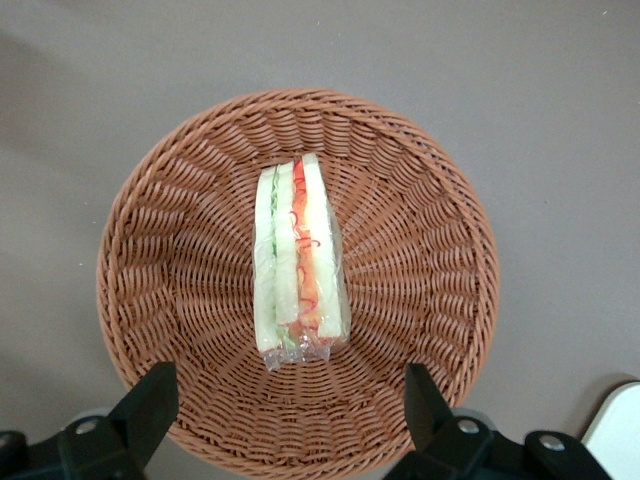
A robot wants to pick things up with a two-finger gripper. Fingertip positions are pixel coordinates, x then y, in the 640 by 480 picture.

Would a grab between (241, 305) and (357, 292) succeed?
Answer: Yes

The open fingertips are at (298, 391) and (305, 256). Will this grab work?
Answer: No

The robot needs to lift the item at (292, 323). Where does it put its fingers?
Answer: [[240, 282], [355, 255]]

